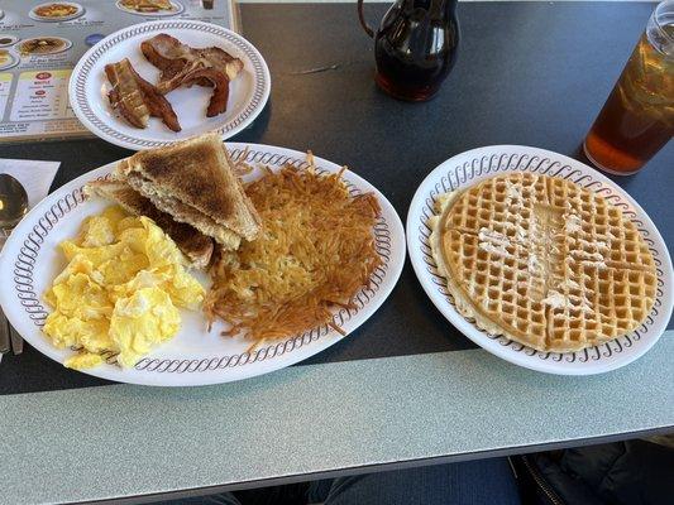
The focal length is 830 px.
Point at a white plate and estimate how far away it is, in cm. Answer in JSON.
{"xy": [180, 100], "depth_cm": 78.1}
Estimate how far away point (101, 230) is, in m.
0.650
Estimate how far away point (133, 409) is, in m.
0.595
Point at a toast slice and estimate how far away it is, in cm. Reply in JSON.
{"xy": [195, 188], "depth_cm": 66.0}
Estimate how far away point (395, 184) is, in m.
0.747
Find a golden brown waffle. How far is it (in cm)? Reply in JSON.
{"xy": [543, 261], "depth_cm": 67.9}
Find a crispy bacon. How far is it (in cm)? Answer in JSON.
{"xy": [192, 68], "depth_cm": 77.8}
